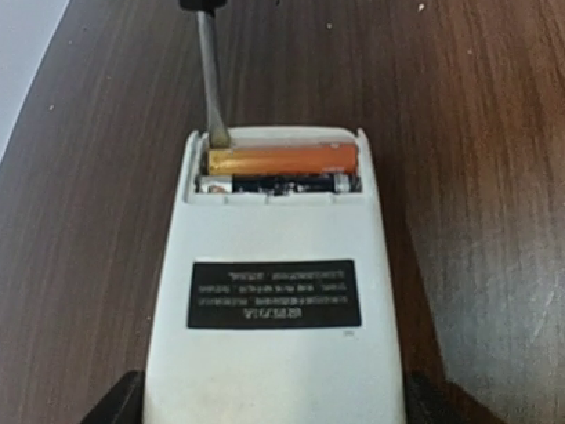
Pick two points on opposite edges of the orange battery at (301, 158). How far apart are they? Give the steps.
Real span ≈ 4.2 cm
Edges: (207, 162), (356, 157)
Apparent span = √((356 − 207)² + (162 − 157)²) = 149 px
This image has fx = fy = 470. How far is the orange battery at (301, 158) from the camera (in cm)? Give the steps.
Distance from the camera = focal length × real span ÷ apparent span = 470 × 4.2 ÷ 149 = 13.2 cm
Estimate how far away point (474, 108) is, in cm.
12.3
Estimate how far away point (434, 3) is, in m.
0.150
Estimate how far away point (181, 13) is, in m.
0.302
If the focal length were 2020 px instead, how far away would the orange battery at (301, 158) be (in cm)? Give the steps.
Distance from the camera = focal length × real span ÷ apparent span = 2020 × 4.2 ÷ 149 = 56.9 cm
